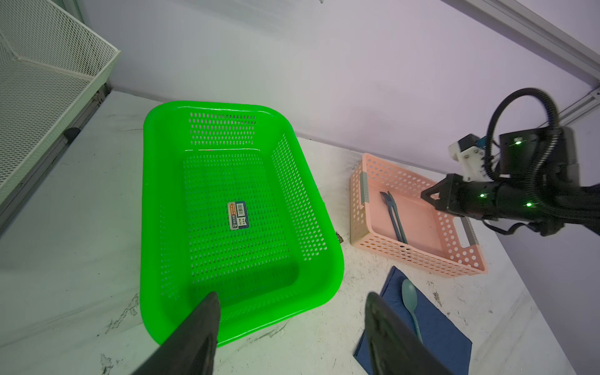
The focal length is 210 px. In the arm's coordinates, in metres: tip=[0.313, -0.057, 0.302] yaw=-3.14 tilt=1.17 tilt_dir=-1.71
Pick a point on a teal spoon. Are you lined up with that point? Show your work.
Teal spoon: at (409, 295)
Where the gripper would land if lowered straight down: (238, 342)
Error right in the picture: about 0.346 m
Error up in the picture: about 0.084 m
Picture right, in the arm's axes = (cos(yaw), sin(yaw)) = (cos(-3.14), sin(-3.14)) = (-1.000, -0.002)
Picture up, in the arm's axes = (-sin(yaw), cos(yaw)) = (0.002, -1.000)
Move = error right * picture right + error up * picture up = 0.346 * (-1.000, -0.002) + 0.084 * (0.002, -1.000) = (-0.346, -0.085) m
New position = tip + move = (0.313, -0.057) + (-0.346, -0.085) = (-0.033, -0.142) m
Length of the move = sqrt((-0.346)^2 + (-0.085)^2) = 0.356 m
Lined up (within 0.02 m)? 0.356 >= 0.02, so no
